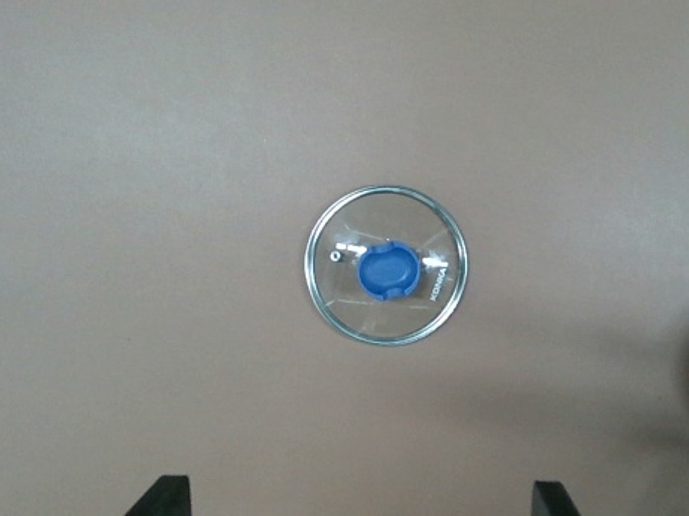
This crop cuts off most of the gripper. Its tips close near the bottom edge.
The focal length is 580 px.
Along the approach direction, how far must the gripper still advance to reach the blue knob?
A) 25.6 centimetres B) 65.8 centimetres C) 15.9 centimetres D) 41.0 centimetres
D)
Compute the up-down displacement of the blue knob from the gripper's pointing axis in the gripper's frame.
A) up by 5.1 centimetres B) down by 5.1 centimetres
A)
